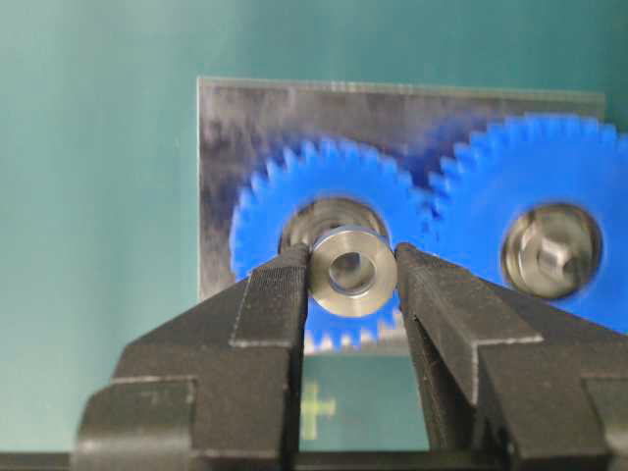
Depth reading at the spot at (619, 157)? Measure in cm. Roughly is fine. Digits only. 20
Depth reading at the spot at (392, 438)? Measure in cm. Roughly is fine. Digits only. 29
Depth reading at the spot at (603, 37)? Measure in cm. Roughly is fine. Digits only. 25
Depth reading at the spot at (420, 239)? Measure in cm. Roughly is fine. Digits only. 20
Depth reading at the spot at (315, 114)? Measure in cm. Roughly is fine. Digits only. 23
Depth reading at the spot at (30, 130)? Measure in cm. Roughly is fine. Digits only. 24
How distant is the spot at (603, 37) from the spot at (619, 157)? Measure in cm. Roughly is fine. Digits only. 8
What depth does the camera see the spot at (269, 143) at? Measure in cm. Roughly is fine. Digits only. 23
